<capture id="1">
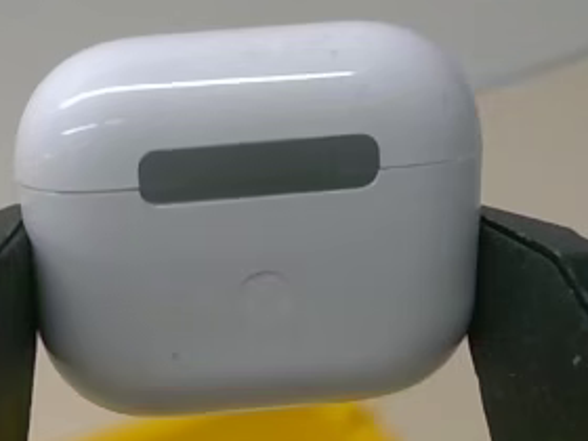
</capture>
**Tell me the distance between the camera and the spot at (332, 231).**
Around 87 millimeters

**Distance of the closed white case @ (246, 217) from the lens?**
Around 86 millimeters

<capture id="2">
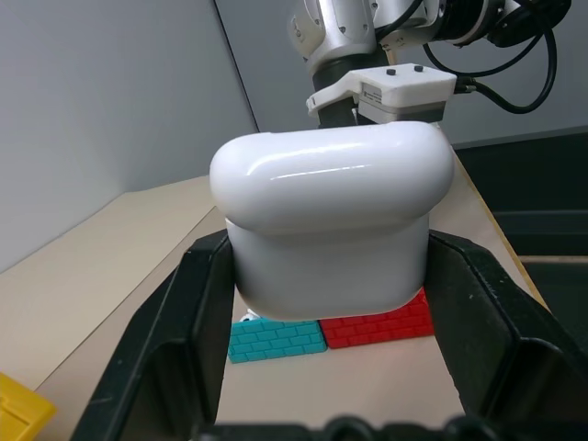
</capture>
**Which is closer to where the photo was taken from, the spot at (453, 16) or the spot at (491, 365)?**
The spot at (491, 365)

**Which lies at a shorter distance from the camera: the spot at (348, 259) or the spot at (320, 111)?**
The spot at (348, 259)

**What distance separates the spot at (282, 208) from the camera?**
Around 73 millimeters

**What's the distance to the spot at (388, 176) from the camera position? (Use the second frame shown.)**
Around 71 millimeters

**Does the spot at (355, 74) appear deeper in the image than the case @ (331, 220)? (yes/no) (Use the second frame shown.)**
Yes

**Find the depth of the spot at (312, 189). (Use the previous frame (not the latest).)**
Around 86 millimeters

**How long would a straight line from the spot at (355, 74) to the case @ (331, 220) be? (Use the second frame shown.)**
Around 175 millimeters

